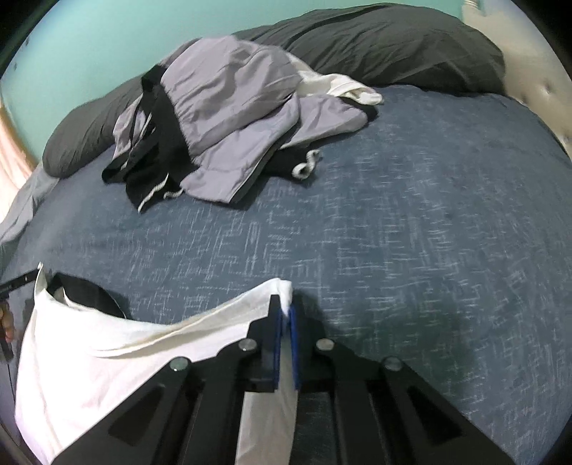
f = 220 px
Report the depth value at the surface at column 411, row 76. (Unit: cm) 32.7 cm
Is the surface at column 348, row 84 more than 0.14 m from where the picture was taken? yes
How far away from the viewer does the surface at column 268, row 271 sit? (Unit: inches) 6.4 in
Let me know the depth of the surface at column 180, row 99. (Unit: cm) 23.4 cm
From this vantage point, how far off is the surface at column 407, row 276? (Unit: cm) 13.8 cm
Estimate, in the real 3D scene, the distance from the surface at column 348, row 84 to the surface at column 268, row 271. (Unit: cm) 39.3 cm
